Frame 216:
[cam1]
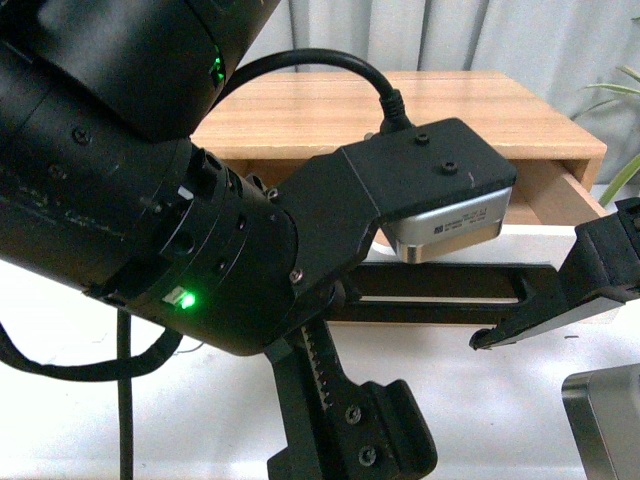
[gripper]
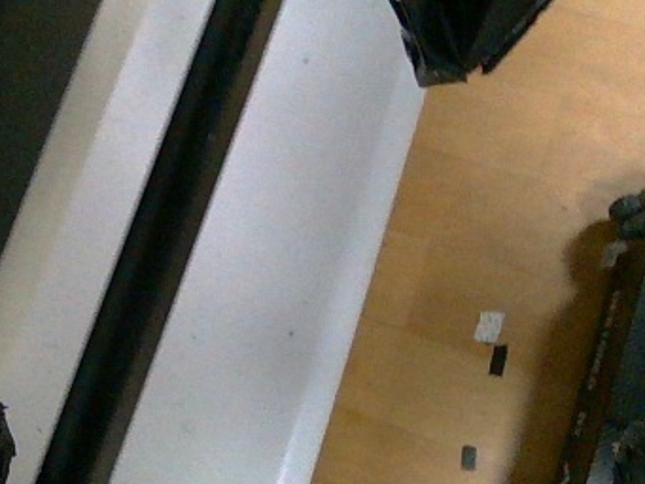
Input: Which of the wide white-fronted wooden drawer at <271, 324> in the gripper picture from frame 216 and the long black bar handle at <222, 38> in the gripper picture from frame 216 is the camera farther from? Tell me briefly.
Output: The wide white-fronted wooden drawer is more distant.
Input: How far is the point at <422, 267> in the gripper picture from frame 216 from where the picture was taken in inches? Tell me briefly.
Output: That's 39.6 in.
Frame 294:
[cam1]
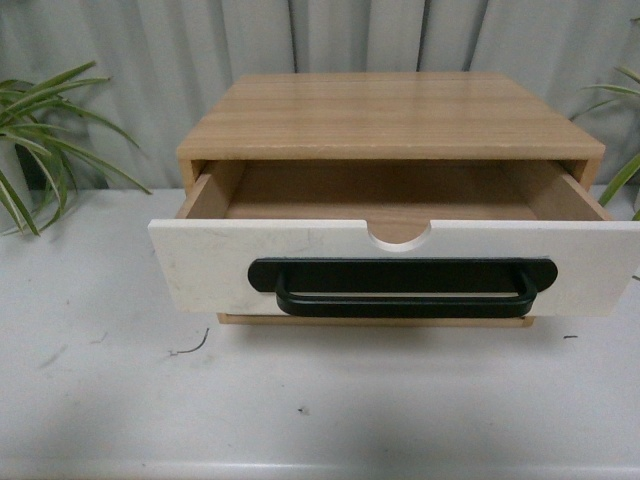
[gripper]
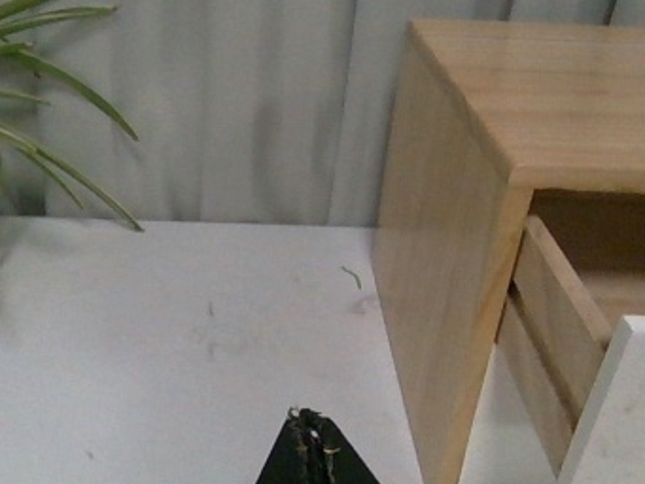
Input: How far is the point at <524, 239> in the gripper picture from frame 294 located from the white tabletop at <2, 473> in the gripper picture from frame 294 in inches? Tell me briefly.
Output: Straight line: 12.4 in.
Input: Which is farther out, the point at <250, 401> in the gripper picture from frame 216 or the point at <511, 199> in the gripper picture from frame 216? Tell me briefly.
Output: It would be the point at <511, 199> in the gripper picture from frame 216.
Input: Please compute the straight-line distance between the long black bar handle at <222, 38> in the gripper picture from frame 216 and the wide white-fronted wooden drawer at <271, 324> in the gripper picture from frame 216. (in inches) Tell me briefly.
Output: It comes to 6.3 in.
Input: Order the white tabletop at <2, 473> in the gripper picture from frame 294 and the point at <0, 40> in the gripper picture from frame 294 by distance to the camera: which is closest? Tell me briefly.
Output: The white tabletop at <2, 473> in the gripper picture from frame 294 is closer.
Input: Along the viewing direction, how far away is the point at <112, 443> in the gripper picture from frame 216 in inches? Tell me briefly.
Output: I'd say 4.1 in.
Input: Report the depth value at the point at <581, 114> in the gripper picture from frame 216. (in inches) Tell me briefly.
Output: Depth: 40.4 in.
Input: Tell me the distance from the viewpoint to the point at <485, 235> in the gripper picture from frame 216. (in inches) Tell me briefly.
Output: Maybe 39.6 in.
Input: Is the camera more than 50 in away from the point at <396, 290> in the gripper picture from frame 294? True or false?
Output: False.
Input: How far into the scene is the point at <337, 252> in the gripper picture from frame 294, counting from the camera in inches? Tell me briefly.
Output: Depth: 26.7 in.
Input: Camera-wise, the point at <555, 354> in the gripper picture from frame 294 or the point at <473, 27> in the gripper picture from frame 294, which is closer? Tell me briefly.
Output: It looks like the point at <555, 354> in the gripper picture from frame 294 is nearer.
